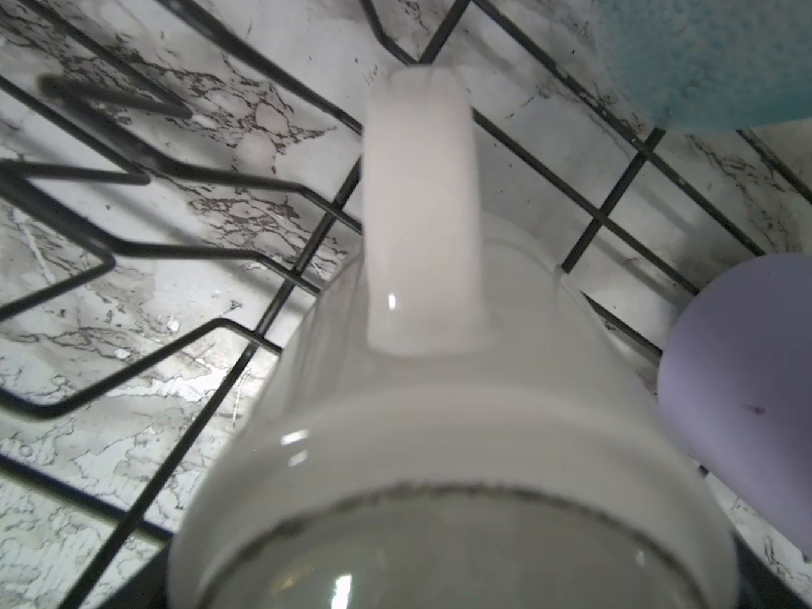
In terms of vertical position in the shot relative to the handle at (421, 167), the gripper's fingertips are further down.
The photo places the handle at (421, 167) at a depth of 6.0 cm.
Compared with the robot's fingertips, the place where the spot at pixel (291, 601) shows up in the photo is lower.
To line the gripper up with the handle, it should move 0.5 cm left and 7.3 cm up.
